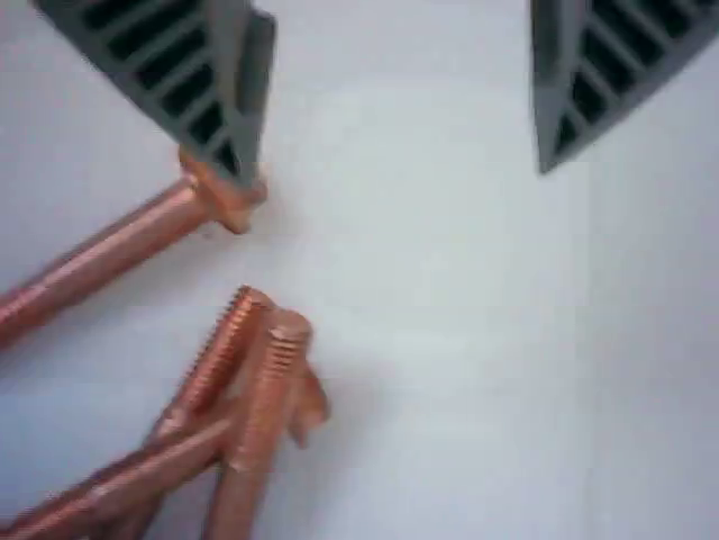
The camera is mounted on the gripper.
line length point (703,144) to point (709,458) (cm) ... 14
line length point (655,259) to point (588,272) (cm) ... 3
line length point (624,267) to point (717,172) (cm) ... 6
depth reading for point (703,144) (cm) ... 23
